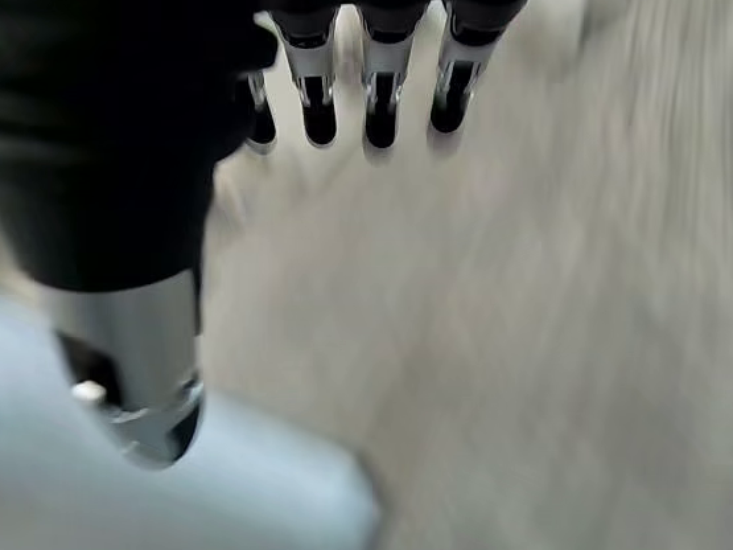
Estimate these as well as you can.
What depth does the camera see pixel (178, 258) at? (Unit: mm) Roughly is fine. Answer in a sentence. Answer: Seen from the camera, pixel (178, 258) lies at a depth of 61 mm.
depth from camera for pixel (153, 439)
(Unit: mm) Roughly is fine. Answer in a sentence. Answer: The distance between the lens and pixel (153, 439) is 89 mm.
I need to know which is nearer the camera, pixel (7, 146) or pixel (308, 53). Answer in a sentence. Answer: Of pixel (7, 146) and pixel (308, 53), the camera is closer to pixel (7, 146).
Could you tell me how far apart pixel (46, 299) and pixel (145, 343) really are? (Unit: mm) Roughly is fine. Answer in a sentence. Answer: A straight line from pixel (46, 299) to pixel (145, 343) would be 15 mm long.
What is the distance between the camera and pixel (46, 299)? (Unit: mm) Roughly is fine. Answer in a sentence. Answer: The depth of pixel (46, 299) is 61 mm.
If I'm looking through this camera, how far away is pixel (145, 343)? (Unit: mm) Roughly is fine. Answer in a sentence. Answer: Pixel (145, 343) appears at a camera distance of 68 mm.
